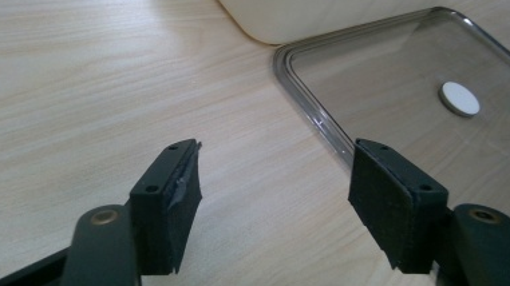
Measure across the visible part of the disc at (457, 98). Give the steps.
Actual size ~ 3.6 cm
Edge pixels: (443, 84), (474, 115)
Size in pixels = sqrt((474 - 443)**2 + (115 - 84)**2) = 44 px
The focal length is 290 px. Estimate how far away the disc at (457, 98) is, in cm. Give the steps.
Depth = focal length * actual size / size in pixels = 290 * 3.6 / 44 = 23.7 cm
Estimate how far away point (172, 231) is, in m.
0.072
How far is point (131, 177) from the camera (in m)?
0.141
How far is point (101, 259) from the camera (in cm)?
5.4
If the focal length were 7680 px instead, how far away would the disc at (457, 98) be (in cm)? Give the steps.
Depth = focal length * actual size / size in pixels = 7680 * 3.6 / 44 = 628.4 cm
